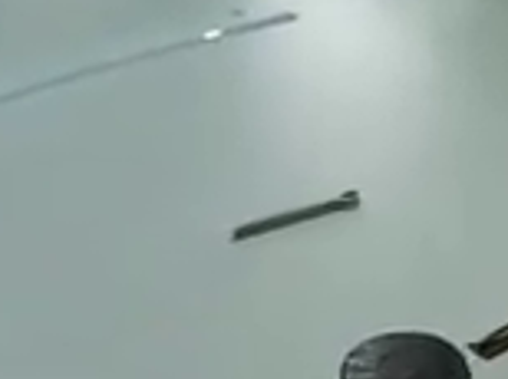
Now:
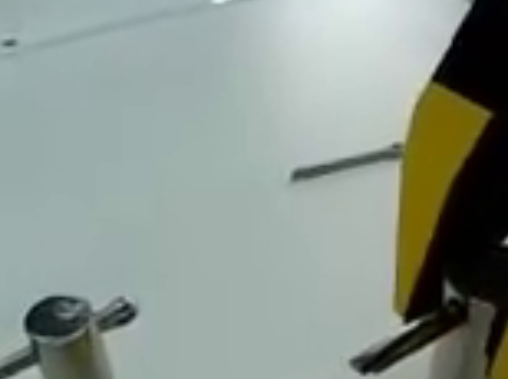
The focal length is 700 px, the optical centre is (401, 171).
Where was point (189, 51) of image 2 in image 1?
[143, 99]
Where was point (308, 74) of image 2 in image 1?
[265, 117]
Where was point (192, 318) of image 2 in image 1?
out of view
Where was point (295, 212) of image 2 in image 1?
[240, 274]
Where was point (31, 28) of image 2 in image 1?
out of view
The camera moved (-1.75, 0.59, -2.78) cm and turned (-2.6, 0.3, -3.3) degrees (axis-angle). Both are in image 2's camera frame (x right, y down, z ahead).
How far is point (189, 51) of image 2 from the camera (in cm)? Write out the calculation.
Same point in image 1: (143, 99)
Lens distortion: too large to triangulate
Depth ≈ 39.1 cm
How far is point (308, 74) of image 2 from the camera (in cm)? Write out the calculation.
Same point in image 1: (265, 117)
Lens distortion: small
With the camera's turn undone = (265, 117) rotated by (2.6, -0.3, 3.3) degrees = (265, 77)
Disparity in x = 265 − 308 = -43 px
Pixels from centre = 265 − 401 = -136 px
Depth = (focal length × move right − pixels from centre × move ahead) / disparity = (700 × (-1.75) − (-136) × (-2.78)) / (-43) = (-1225 − 378.08) / (-43) = -1603.08 / (-43) = 37.3 cm
